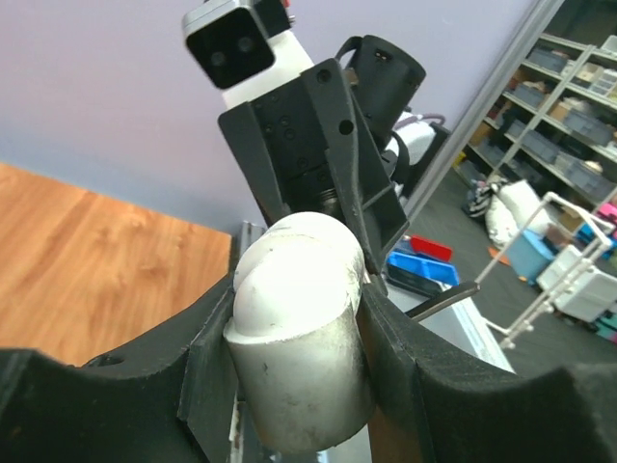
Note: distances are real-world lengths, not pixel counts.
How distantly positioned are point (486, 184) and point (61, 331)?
15.272 ft

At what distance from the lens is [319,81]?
21.8 cm

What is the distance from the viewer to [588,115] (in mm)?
4188

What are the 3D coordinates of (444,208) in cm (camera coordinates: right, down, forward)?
(143.5, -23.7, 439.5)

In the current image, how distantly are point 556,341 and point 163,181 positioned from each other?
10.644ft

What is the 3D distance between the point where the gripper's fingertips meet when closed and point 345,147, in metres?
0.083

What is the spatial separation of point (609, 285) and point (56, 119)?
3810 mm

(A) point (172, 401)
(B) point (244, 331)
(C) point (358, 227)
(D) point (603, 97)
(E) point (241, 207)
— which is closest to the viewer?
(A) point (172, 401)

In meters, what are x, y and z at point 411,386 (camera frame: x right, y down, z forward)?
(0.018, 0.027, 0.073)

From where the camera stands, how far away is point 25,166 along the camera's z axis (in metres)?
0.735

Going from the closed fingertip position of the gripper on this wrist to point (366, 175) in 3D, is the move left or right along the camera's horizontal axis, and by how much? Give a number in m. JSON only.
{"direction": "right", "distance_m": 0.033}

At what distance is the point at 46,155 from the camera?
28.67 inches

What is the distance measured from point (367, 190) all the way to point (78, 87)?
64.1 cm

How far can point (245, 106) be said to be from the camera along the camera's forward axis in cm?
22.6

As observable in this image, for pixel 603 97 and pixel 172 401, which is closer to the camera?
pixel 172 401

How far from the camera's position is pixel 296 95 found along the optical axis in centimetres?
23.1

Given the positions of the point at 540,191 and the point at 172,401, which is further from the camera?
the point at 540,191

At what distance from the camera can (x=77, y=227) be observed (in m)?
0.624

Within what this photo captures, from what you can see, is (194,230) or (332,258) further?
(194,230)

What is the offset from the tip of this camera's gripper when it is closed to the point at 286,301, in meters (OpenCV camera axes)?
(-0.003, -0.003, -0.045)

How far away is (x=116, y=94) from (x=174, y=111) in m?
0.096

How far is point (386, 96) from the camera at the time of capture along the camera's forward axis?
29.2cm

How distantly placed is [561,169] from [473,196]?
2.845ft

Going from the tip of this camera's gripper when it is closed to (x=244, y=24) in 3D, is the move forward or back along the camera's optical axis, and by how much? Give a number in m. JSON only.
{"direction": "forward", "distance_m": 0.074}

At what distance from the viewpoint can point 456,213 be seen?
440.7 cm

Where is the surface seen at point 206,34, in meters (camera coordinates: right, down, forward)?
(-0.055, -0.105, 0.222)

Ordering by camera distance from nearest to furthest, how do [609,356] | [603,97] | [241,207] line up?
[241,207], [609,356], [603,97]
